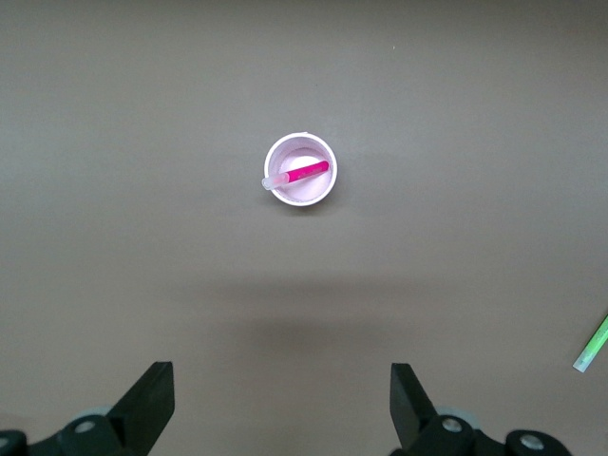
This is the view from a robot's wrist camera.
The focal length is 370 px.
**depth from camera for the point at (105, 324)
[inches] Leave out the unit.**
22.9

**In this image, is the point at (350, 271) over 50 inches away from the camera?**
No

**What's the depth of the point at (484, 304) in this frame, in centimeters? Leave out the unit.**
55.7

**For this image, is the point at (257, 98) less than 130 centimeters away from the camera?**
Yes

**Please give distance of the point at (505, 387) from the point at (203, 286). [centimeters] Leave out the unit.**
49.4

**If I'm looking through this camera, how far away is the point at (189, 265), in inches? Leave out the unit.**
22.4

